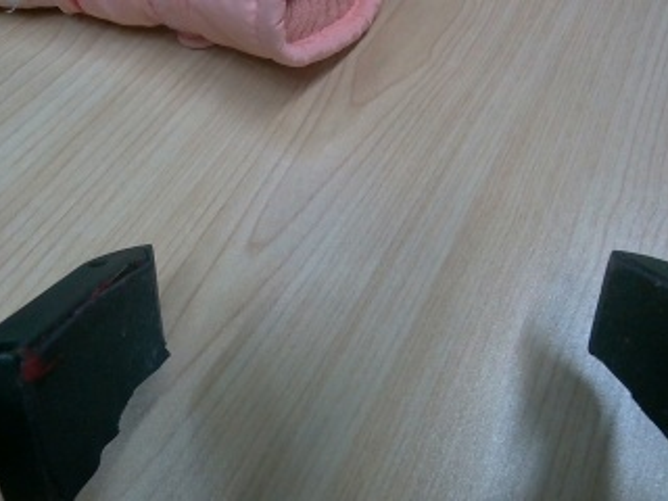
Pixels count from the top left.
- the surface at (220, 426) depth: 10.2 cm
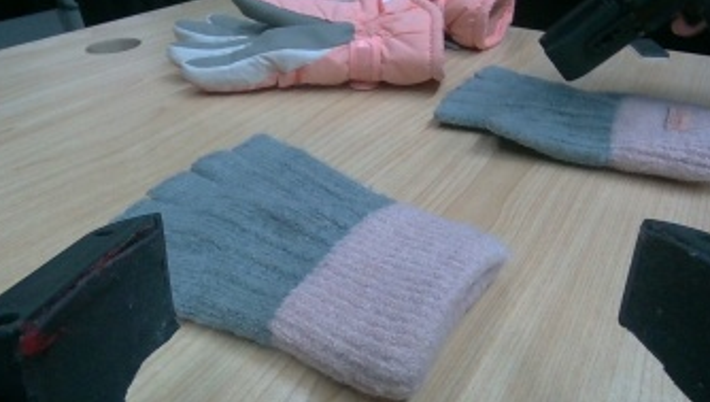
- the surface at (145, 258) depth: 8.3 cm
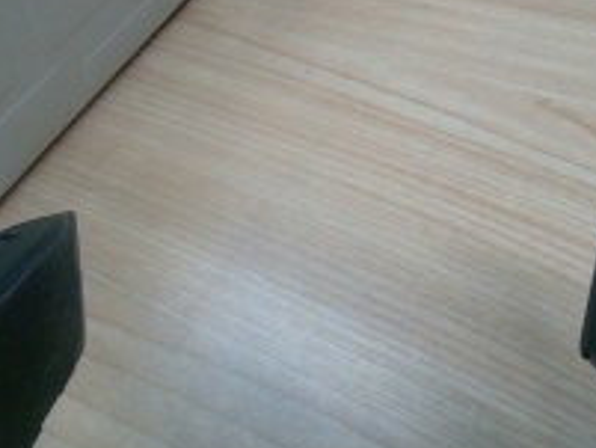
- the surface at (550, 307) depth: 13.1 cm
